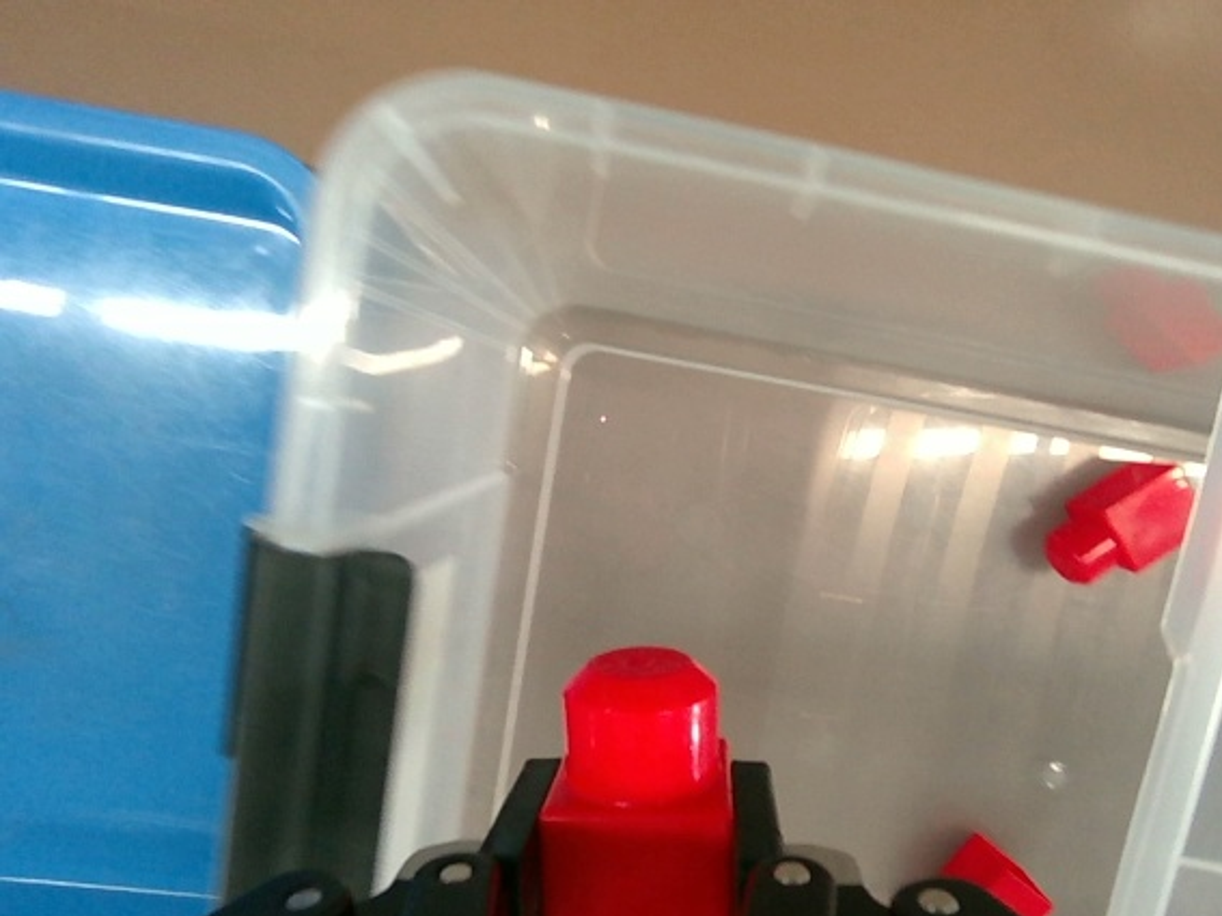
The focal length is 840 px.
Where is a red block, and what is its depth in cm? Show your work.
Pixel: (634, 863)
Edges: (539, 838), (733, 833)
Span in pixels = √((733 − 539)² + (838 − 833)²) = 194 px
Real span ≈ 3.1 cm
Distance from the camera = focal length × real span ÷ span in pixels = 840 × 3.1 ÷ 194 = 13.4 cm
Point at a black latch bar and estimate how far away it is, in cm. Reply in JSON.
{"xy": [317, 712], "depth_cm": 18.0}
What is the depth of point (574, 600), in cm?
35.0
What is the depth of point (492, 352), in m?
0.294
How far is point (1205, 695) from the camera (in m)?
0.194
